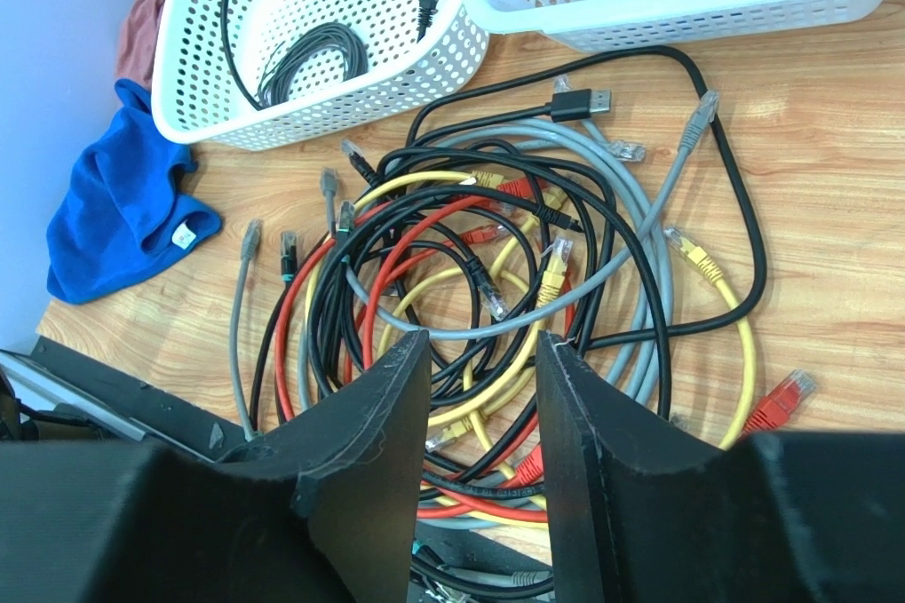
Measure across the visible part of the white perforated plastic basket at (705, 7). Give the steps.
True size ≈ 23.7 cm
Endpoints: (466, 7), (875, 7)
Size in the image = 875 − 466 = 409 px
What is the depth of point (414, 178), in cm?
41.5
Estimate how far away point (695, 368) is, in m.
0.315
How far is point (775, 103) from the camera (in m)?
0.349
